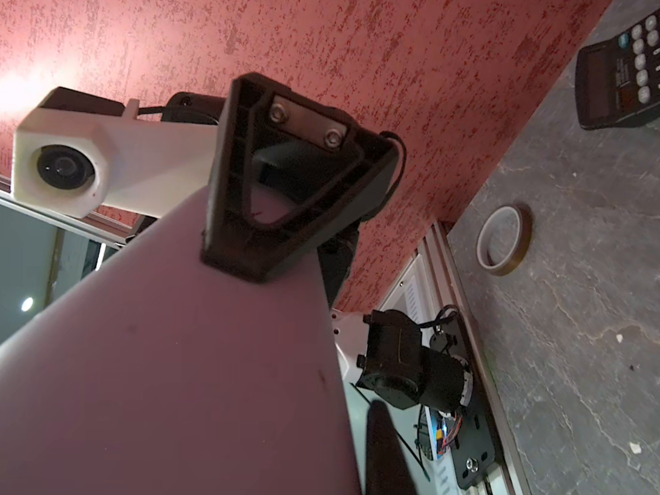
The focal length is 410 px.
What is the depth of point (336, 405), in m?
0.079
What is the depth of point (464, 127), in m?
0.691
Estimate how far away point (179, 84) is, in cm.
66.0
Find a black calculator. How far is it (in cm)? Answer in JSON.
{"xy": [640, 71], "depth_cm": 41.3}
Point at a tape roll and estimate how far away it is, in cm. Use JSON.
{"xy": [507, 219], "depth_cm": 56.0}
